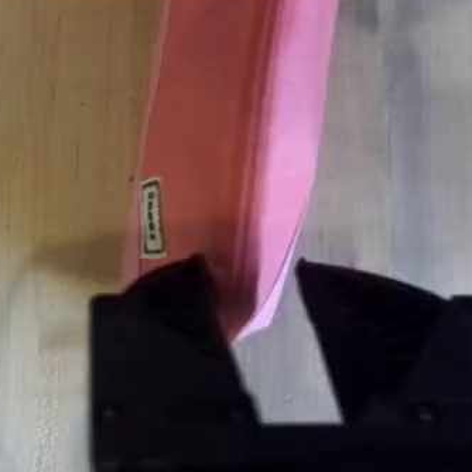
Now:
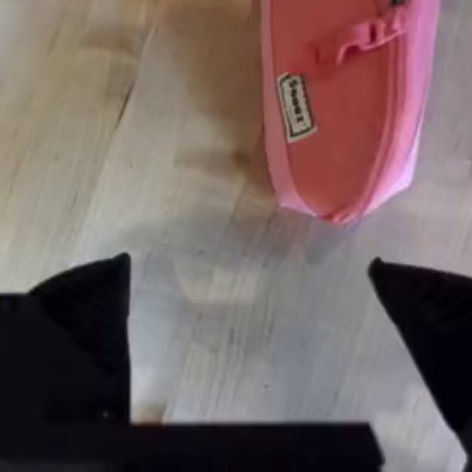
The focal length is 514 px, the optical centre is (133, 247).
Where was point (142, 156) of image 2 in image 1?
[0, 348]
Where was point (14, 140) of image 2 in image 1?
out of view
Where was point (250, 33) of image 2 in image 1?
[82, 181]
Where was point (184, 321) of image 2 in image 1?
out of view
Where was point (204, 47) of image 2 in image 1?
[36, 208]
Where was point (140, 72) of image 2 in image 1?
out of view
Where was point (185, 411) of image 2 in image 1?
out of view
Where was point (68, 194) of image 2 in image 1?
out of view
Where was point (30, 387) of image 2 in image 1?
on the gripper
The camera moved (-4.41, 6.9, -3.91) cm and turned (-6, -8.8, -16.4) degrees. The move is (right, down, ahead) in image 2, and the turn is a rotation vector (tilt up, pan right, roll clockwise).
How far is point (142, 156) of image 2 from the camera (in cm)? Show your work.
Same point in image 1: (0, 348)
Lens distortion: small
With the camera's turn undone = (0, 348) rotated by (6, 8.8, 16.4) degrees = (67, 263)
Parallax in y = 263 - 156 = 107 px
Pixels from centre = 263 - 247 = 16 px
Depth = (focal length * move down - pixels from centre * move ahead) / parallax = (514 * 6.9 - 16 * (-3.91)) / 107 = (3546.6 - (-62.56)) / 107 = 3609.16 / 107 = 33.7 cm
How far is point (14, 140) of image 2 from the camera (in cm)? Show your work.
Same point in image 1: out of view, so can't triangulate
Estimated depth: about 36.2 cm
